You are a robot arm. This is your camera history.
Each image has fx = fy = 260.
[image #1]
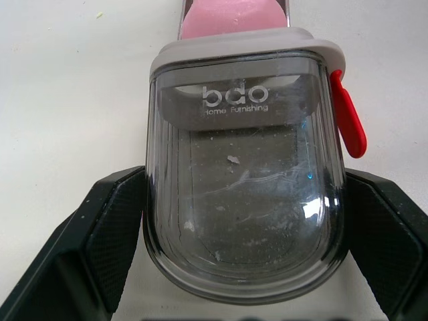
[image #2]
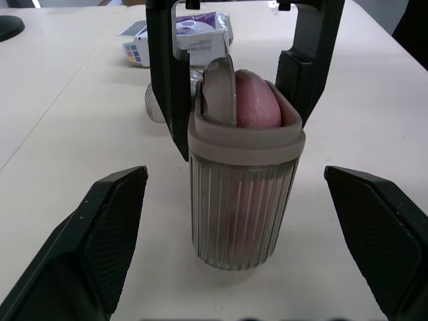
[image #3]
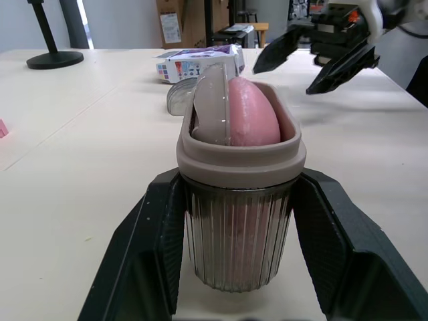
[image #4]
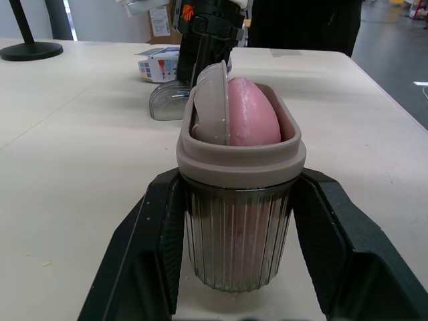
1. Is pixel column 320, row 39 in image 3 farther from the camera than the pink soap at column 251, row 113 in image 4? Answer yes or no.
Yes.
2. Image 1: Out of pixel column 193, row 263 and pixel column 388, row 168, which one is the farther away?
Pixel column 388, row 168.
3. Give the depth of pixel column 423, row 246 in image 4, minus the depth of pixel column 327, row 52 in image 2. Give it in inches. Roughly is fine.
2 inches.
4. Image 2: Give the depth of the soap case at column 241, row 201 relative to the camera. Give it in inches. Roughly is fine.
Roughly 4 inches.
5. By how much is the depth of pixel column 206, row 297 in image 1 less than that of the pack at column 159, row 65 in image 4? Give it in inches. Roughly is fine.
11 inches.
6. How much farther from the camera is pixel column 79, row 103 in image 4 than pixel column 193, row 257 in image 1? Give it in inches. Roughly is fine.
10 inches.
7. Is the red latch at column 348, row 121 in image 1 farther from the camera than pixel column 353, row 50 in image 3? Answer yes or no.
No.
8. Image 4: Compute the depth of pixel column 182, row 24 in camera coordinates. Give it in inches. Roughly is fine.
Roughly 9 inches.
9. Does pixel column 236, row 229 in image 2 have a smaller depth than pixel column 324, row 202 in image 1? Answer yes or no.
No.
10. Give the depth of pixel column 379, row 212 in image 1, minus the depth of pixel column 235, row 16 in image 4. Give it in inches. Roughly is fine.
-6 inches.
